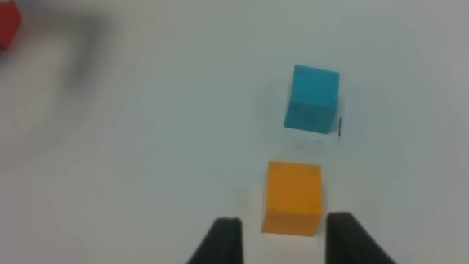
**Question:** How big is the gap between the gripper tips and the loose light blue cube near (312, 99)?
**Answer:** 11.7 in

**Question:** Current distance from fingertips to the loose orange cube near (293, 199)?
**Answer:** 9.1 in

